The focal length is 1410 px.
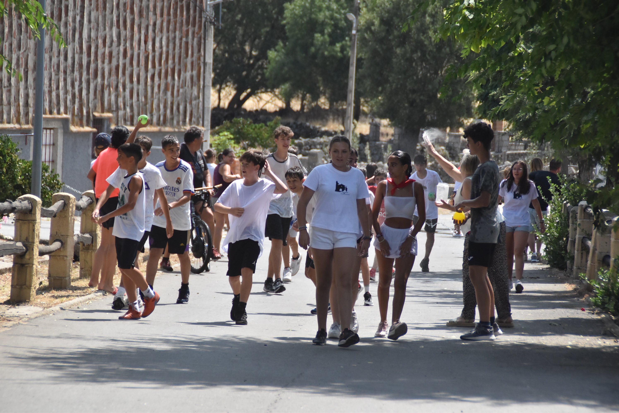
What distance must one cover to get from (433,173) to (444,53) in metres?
55.5

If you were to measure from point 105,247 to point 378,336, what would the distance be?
169 inches

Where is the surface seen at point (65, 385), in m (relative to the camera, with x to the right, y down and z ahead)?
(-1.60, 1.18, 9.27)

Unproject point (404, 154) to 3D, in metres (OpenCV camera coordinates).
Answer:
(0.89, -0.49, 13.30)

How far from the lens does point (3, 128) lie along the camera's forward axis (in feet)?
109

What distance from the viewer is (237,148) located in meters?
62.5

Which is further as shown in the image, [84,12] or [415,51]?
[415,51]

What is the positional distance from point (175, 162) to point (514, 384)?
782 cm

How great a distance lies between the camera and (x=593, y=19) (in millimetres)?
10531

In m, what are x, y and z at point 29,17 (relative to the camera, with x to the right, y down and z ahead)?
(-2.81, -1.90, 14.20)

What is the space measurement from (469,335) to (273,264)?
18.5ft

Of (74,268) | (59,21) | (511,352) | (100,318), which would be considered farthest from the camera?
(59,21)

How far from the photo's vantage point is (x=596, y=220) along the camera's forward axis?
1334 cm

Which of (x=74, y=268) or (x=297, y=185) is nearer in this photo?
(x=297, y=185)

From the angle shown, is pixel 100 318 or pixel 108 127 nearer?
pixel 100 318

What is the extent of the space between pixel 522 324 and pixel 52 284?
233 inches

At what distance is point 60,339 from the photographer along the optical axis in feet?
39.6

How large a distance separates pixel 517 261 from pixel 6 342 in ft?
32.8

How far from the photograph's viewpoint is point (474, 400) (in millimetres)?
9109

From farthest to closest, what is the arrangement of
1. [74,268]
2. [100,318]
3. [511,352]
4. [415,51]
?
[415,51], [74,268], [100,318], [511,352]

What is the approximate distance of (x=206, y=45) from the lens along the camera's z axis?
4762cm

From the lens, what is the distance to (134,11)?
4187 centimetres

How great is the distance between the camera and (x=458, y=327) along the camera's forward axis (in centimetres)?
1464
